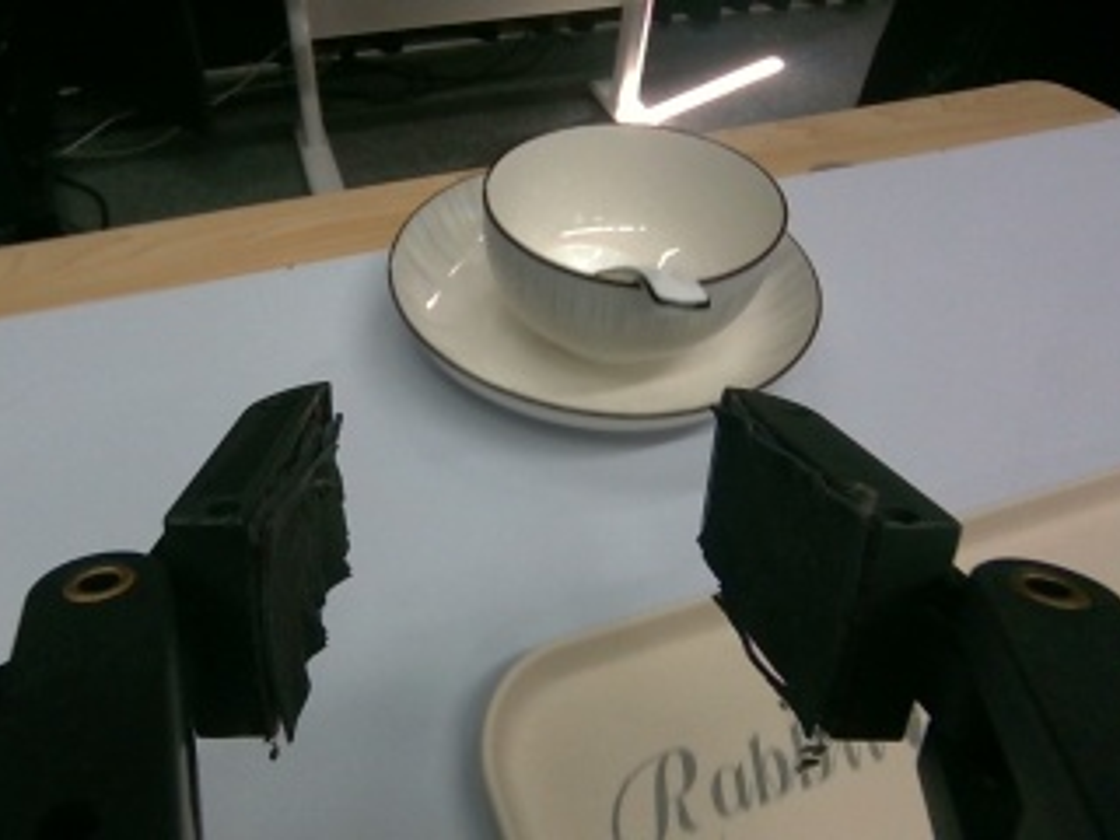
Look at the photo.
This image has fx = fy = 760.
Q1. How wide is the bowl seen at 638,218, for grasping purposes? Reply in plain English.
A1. The bowl seen at 638,218 is roughly 11 centimeters across.

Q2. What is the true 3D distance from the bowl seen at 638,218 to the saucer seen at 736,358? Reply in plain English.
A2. The estimated distance from the saucer seen at 736,358 to the bowl seen at 638,218 is 8 centimeters.

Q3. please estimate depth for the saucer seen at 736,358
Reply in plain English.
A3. In camera coordinates, the saucer seen at 736,358 has a depth of 31 centimeters.

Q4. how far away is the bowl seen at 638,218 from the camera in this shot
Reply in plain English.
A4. The camera is separated from the bowl seen at 638,218 by 33 centimeters.

